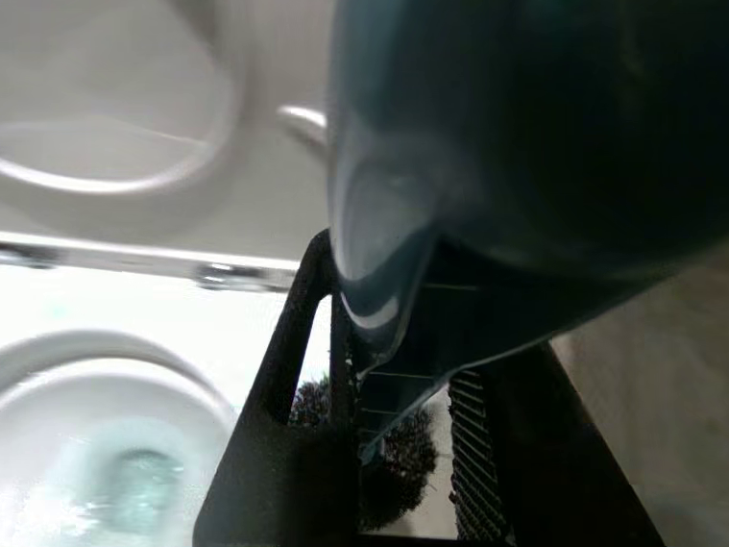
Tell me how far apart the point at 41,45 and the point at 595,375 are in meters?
0.800

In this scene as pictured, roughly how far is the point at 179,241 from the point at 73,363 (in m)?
0.168

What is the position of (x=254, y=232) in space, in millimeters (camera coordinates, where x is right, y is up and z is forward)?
(-82, 31, 456)

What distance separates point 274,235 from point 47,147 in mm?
166

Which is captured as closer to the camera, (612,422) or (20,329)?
(20,329)

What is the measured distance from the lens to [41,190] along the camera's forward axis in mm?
445

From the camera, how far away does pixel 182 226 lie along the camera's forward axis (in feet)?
1.497

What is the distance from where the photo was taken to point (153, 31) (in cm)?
34.3

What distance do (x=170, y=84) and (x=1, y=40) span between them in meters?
0.102

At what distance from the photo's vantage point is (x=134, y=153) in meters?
0.413

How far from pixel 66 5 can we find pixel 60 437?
1.282 feet

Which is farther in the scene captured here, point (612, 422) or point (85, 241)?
point (612, 422)

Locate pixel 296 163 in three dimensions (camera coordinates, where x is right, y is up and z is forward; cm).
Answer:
(-4.5, 7.2, 40.8)

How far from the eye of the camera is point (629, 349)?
0.933 meters

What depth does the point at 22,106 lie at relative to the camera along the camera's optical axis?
390 mm

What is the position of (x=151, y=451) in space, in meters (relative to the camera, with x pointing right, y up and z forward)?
(-0.218, -0.181, 0.621)

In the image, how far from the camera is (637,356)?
0.933m

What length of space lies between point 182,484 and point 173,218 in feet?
0.964

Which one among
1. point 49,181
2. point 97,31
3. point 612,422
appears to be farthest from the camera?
point 612,422

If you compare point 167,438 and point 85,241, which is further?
point 167,438

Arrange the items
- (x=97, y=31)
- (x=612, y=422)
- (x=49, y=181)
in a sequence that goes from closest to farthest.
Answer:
(x=97, y=31)
(x=49, y=181)
(x=612, y=422)

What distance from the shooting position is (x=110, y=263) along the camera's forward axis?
0.476 metres

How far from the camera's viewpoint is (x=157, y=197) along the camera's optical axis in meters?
0.442
